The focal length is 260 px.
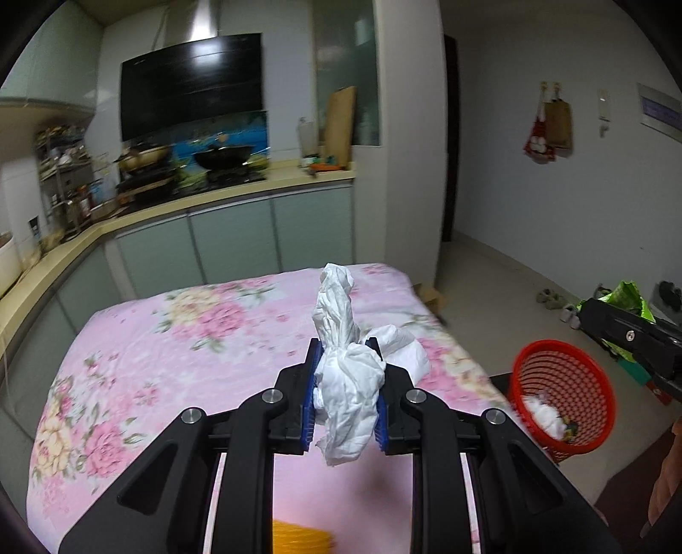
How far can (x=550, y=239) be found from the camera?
1462mm

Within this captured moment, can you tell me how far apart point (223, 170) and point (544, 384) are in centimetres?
142.2

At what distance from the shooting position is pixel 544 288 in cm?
157.5

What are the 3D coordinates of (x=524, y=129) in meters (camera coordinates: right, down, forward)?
(1.359, -1.132, 1.322)

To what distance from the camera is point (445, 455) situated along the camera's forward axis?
0.05 metres

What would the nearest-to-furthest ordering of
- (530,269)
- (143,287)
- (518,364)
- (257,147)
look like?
(518,364) → (143,287) → (257,147) → (530,269)

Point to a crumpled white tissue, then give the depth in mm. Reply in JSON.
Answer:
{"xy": [345, 362], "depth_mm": 90}

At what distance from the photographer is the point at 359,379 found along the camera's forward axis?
82 millimetres

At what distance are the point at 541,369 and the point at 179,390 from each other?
544 mm

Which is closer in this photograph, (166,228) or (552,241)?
(166,228)

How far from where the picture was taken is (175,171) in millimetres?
1145

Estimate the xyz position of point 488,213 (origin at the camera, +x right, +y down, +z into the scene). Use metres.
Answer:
(1.277, -0.603, 1.954)

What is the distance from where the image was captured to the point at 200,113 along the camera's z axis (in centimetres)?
104.8

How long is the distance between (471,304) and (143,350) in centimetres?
163.6

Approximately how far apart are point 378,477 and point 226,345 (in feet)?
0.84

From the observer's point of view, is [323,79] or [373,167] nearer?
[373,167]

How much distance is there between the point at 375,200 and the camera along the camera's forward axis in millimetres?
1029

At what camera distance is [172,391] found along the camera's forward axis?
257 millimetres
